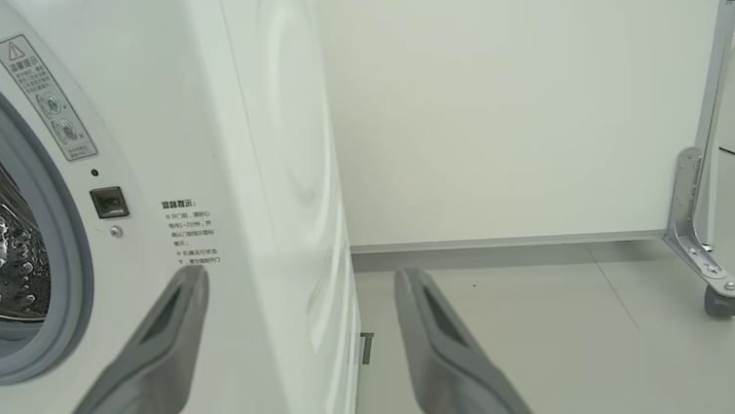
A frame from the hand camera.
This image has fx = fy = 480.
The spot at (73, 227) — depth? 28.9 cm
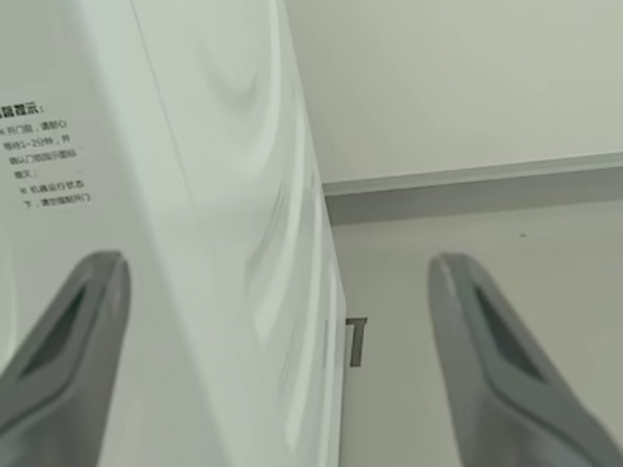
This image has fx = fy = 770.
The spot at (142, 2) — depth? 31.2 cm
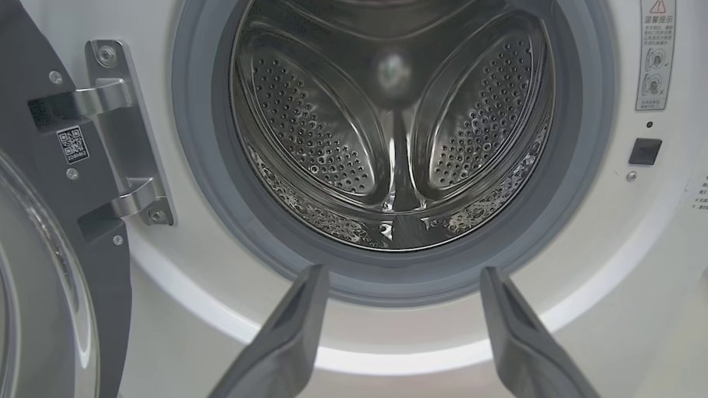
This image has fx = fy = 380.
The spot at (176, 263) — depth? 32.8 cm
